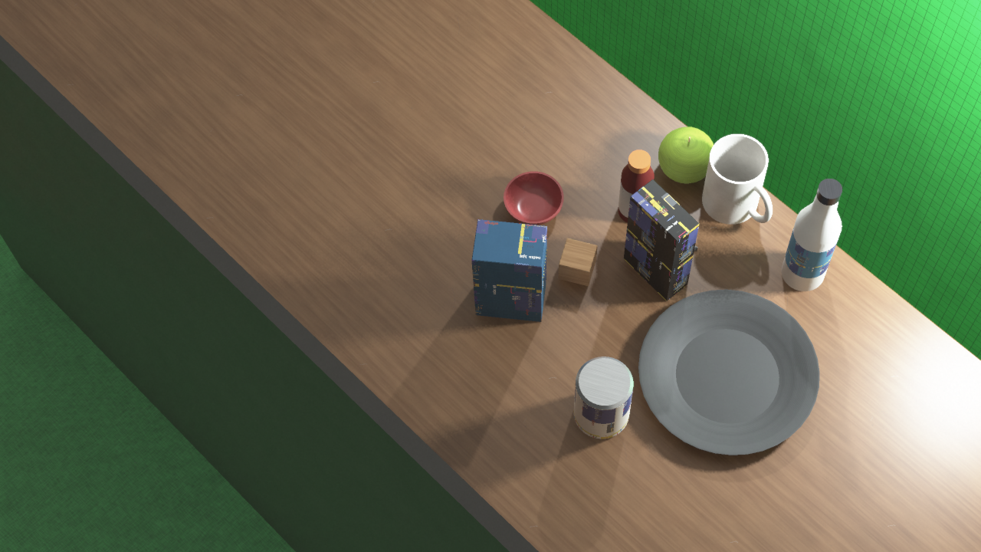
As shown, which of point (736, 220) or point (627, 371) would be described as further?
point (736, 220)

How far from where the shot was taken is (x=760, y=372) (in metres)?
2.156

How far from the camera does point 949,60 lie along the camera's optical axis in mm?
2301

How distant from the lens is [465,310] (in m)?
2.213

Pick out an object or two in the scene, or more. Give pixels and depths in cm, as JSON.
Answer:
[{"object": "bowl", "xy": [533, 198], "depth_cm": 228.7}, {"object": "mug", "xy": [736, 166], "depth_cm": 226.9}]

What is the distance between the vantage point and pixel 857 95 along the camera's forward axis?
253.5cm

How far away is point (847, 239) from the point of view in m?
2.862

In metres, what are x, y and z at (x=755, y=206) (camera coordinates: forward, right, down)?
(2.250, 0.373, -0.098)

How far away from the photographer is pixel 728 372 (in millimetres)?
2157

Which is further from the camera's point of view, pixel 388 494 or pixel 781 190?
pixel 781 190

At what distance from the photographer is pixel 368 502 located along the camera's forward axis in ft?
6.416

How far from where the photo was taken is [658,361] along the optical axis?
215.7 cm

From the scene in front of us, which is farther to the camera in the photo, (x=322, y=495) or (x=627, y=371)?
(x=322, y=495)

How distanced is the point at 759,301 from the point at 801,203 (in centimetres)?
76.0

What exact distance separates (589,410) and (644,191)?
29.6cm

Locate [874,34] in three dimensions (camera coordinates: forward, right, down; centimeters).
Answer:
(239.4, 57.6, -36.1)

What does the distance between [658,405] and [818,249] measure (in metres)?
0.295

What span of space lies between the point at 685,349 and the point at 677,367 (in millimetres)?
30
